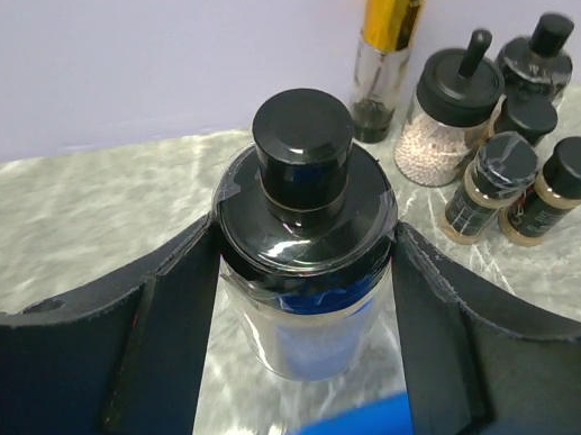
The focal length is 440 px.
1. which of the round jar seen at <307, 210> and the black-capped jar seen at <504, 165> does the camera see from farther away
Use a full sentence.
Of the round jar seen at <307, 210> and the black-capped jar seen at <504, 165>, the one farther from the camera is the black-capped jar.
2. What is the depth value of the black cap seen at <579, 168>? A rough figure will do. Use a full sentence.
The z-distance from the camera to the black cap seen at <579, 168> is 12 inches.
